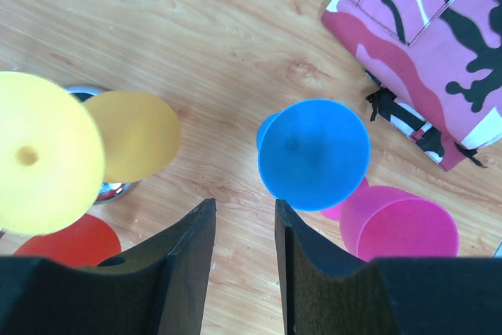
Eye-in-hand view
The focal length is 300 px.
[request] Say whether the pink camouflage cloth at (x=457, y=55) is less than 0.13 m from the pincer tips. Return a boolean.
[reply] False
